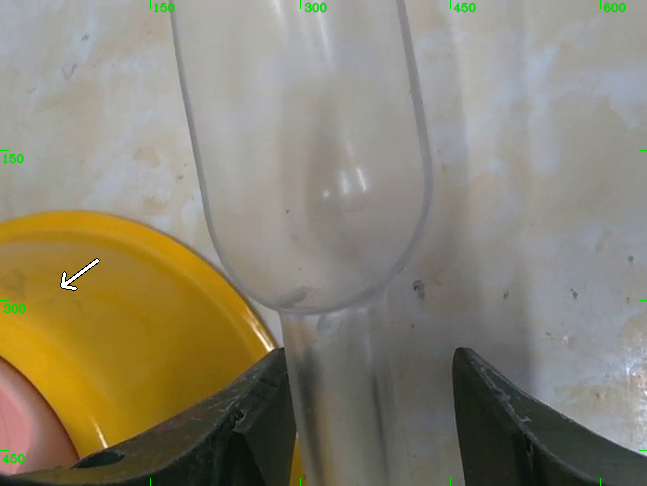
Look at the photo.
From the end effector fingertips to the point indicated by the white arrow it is 4 in.
